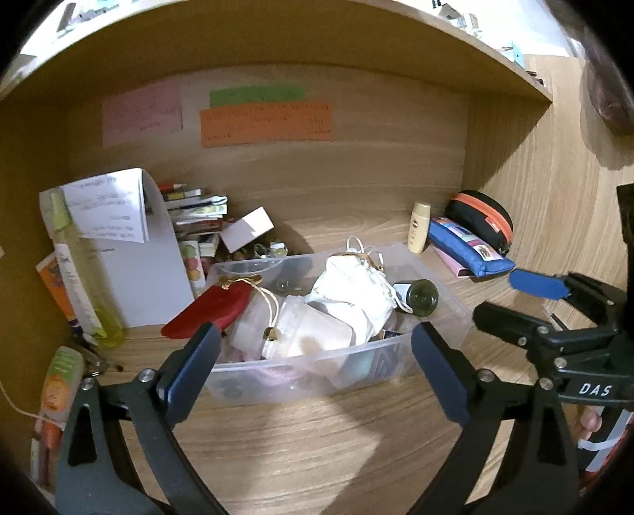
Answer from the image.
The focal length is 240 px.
[request] What margin of depth does the spot at 483,141 have over the spot at 125,237?
[reply] 195 mm
[request] Checking: how far is the spot at 508,327 from the spot at 125,237?
[reply] 312 mm
[request] Find the distance between the spot at 353,317 and the spot at 288,100.
[reply] 320 mm
[request] Tell me how far into the scene the spot at 508,327 sits, measured from the camera.
[reply] 103 mm
[request] Tell me the distance from the viewpoint to the spot at 437,81.
[reply] 330 mm
[request] From this vantage point, how far off is the spot at 326,172?
[reply] 392 mm
[request] what depth is the spot at 288,100 at
[reply] 318 mm
[request] Please tell me the depth of the spot at 353,317 as seen from the camera.
[reply] 217 mm
